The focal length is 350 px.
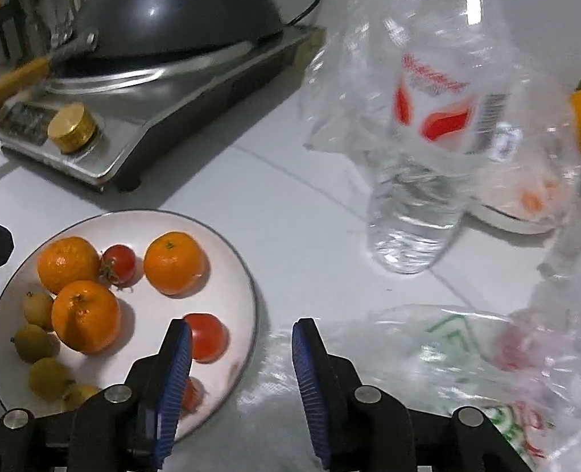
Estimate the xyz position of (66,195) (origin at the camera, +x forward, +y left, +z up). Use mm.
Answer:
(298, 223, 42)

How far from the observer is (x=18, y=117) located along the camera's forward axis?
0.920ft

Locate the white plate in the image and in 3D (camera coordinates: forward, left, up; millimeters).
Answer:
(242, 276), at (208, 29, -24)

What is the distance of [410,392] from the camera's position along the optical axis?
0.18m

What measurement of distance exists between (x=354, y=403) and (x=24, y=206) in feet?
1.19

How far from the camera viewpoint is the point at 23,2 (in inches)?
23.57

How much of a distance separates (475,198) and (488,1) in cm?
16.9

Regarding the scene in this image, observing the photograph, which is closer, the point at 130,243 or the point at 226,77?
the point at 130,243

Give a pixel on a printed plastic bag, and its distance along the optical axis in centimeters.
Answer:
(446, 365), 18.0 centimeters

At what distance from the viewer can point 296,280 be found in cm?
24.9

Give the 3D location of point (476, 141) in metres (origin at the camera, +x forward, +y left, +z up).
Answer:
(0.171, -0.105, 0.051)

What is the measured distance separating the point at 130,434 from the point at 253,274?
0.615ft

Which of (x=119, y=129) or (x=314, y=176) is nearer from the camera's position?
(x=119, y=129)

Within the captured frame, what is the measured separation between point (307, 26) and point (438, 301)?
465mm

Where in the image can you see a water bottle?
[435, 120]

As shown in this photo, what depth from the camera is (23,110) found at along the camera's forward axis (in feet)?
0.94

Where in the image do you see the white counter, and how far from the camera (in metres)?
(275, 194), 0.311 metres

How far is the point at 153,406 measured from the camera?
7.0cm

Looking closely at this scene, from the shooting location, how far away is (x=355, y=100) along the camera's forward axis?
0.28 meters

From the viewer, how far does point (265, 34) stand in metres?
0.39
